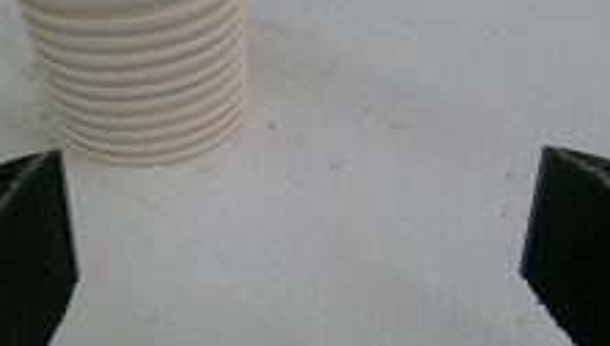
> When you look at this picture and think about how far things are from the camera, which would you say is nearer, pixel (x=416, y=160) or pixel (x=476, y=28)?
Pixel (x=416, y=160).
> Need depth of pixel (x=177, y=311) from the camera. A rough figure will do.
15cm.
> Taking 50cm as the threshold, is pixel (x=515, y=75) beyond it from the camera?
No.
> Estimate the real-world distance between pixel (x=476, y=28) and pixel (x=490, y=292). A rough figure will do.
15cm.
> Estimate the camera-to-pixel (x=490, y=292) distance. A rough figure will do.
16cm.
